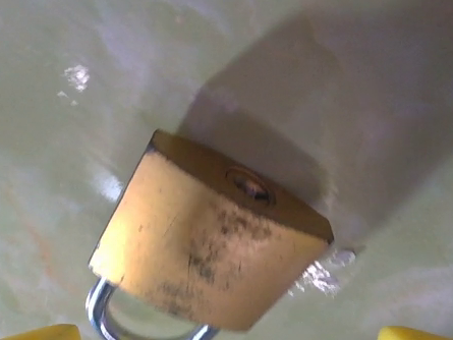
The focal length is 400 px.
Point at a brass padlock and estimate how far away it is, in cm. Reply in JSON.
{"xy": [208, 241], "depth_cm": 8.8}
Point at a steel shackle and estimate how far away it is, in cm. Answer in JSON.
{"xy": [146, 333], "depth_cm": 13.4}
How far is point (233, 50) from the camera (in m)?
0.082
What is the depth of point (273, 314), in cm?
12.7
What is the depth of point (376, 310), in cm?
12.4
